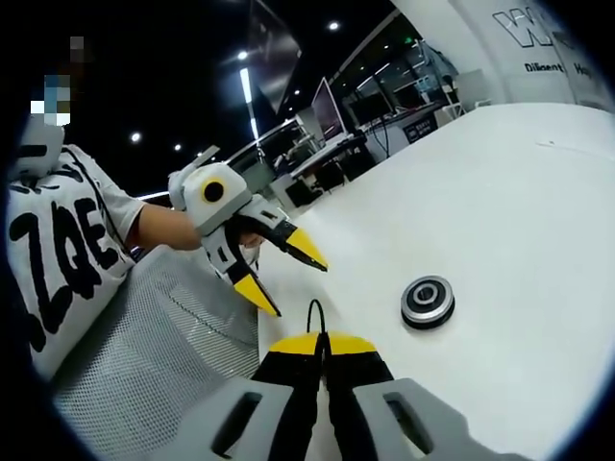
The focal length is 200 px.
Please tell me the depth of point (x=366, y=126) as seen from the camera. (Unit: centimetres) 222.3 centimetres
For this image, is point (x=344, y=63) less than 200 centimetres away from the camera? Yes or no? no
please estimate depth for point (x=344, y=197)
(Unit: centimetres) 50.2 centimetres
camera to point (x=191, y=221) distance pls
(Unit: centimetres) 19.8 centimetres
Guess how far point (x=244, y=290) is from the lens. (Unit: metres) 0.173 metres
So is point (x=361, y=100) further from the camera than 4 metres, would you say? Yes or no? no
